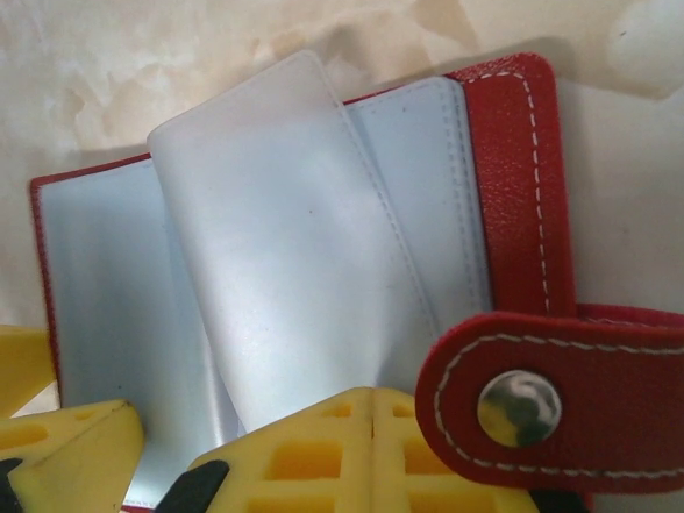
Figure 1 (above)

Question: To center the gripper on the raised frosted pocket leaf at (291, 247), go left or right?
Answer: Left

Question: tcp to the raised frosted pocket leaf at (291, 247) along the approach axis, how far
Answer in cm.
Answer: 1.6cm

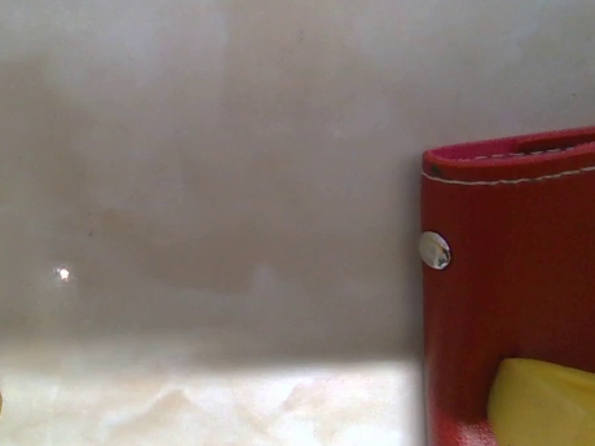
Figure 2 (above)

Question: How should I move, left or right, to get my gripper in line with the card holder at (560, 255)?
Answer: Right

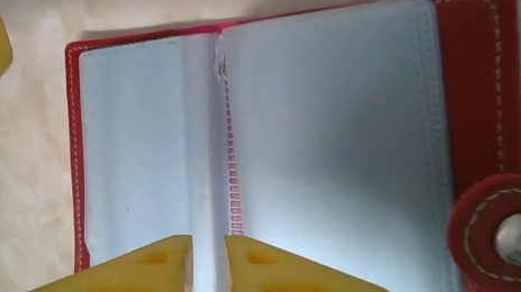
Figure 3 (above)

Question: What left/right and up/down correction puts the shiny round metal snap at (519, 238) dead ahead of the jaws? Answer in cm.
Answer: Right 6.3cm and up 0.6cm

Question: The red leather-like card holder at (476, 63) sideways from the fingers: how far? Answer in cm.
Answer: Right 5.9cm

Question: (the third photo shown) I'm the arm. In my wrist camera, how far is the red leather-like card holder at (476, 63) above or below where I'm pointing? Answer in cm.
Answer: Up 3.6cm

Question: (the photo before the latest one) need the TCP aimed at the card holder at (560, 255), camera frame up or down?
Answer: Up

